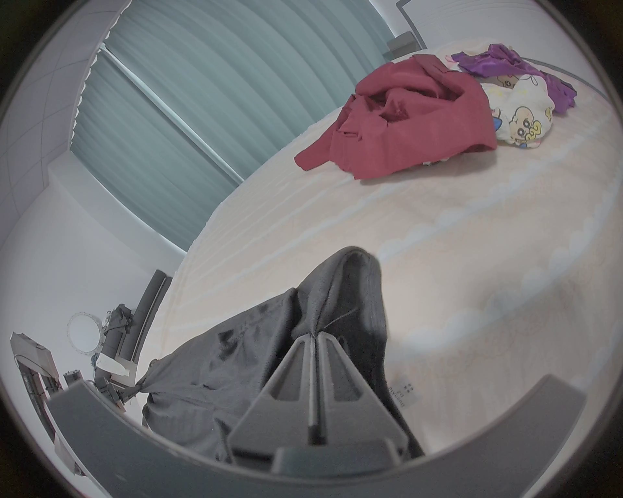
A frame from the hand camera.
The spot at (223, 203) is more remote from the camera than the spot at (326, 197) by 95 cm.
The photo places the spot at (183, 151) at a depth of 123 cm.
The range from the camera to the spot at (176, 296) is 54 cm.
The real-world distance between the spot at (362, 138) and the spot at (183, 151) is approximately 185 cm.
The range from the camera to the spot at (362, 138) is 18 cm.
The camera sees the spot at (334, 285) at a depth of 12 cm.
The estimated depth of the spot at (460, 198) from the camera is 11 cm.
